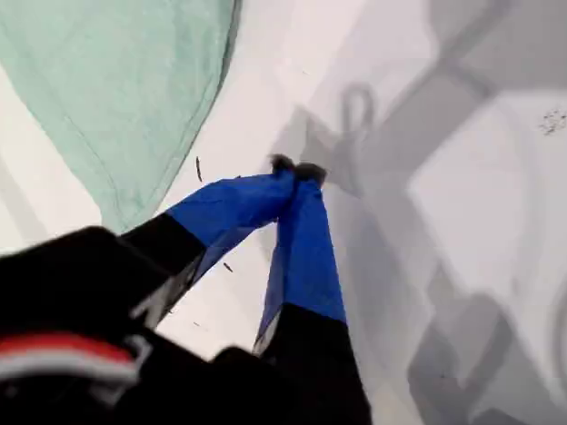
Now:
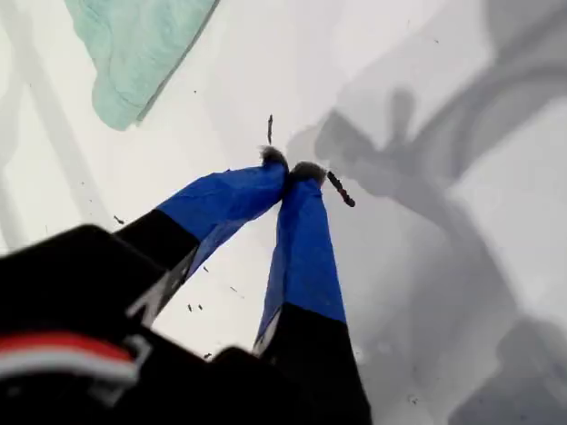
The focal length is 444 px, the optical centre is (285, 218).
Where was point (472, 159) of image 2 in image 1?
[349, 145]
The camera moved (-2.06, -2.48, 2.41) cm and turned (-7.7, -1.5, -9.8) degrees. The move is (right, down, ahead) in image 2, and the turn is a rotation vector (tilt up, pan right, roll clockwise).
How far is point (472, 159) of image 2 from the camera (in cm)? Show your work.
Same point in image 1: (349, 145)
Lens distortion: small
Without the rotation = (349, 145) rotated by (7.7, 1.5, 9.8) degrees = (380, 95)
Shift in x = 380 - 472 = -92 px
Pixels from centre = 380 - 285 = 95 px
Depth = (focal length * move right - pixels from centre * move ahead) / shift = (444 * (-2.06) - 95 * 2.41) / (-92) = (-914.64 - 228.95) / (-92) = -1143.59 / (-92) = 12.4 cm
